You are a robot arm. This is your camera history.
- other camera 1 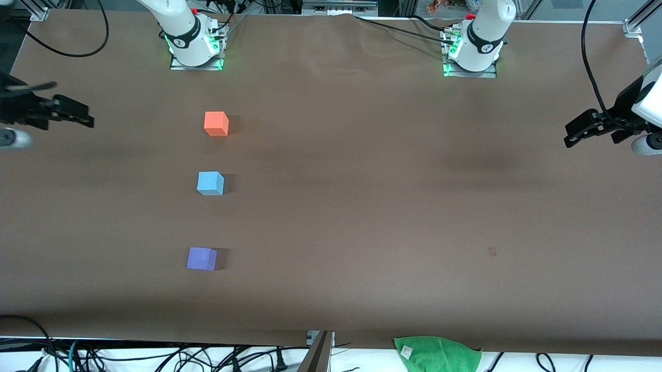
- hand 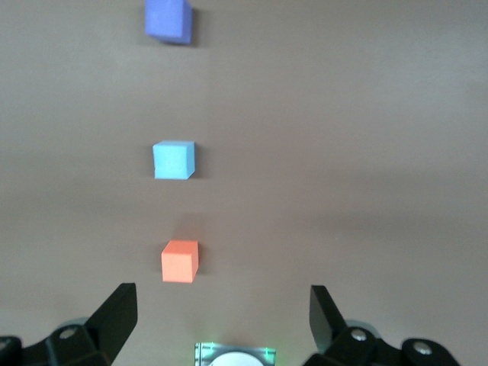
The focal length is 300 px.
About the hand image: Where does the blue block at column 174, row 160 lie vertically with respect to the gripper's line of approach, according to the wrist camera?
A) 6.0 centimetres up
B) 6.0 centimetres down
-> A
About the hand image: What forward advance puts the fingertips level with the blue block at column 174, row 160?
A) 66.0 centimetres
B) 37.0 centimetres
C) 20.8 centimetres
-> B
